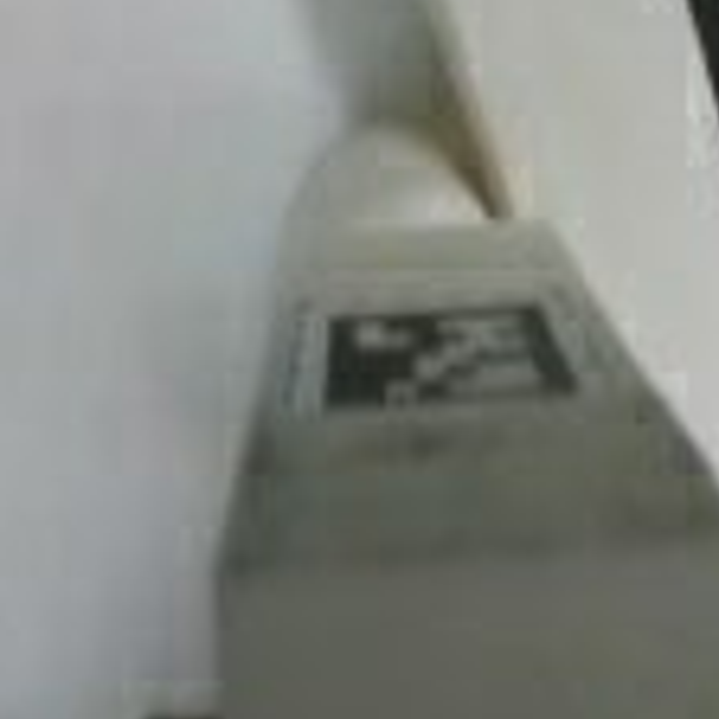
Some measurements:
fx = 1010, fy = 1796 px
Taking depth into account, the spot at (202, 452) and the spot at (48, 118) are 4cm apart.
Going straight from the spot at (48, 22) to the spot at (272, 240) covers 4cm.
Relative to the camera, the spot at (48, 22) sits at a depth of 15cm.
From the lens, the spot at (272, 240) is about 16cm away.
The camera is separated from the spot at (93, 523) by 16cm.
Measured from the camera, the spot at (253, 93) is 15cm away.
